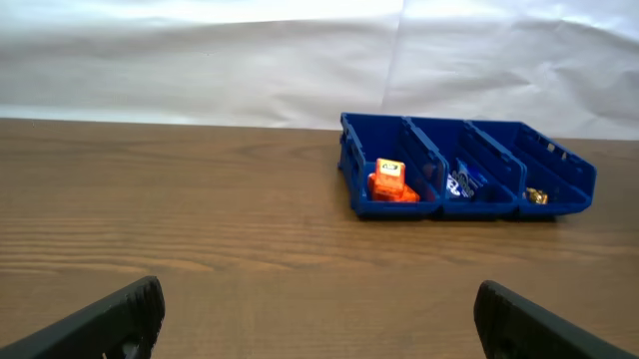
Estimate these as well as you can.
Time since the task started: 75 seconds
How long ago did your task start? The task started 75 seconds ago.
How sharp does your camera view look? The image is a little soft and lacks fine detail.
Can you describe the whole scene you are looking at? A brown wood-grain tabletop stretches out in front of a wrinkled white backdrop. Three joined blue bins stand toward the right, holding an orange item, a blue and silver item, and a small gold item from left to right. Two dark gripper fingers show at the bottom corners.
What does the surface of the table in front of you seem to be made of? Wood, or a wood-look laminate
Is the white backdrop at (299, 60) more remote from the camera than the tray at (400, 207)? Yes.
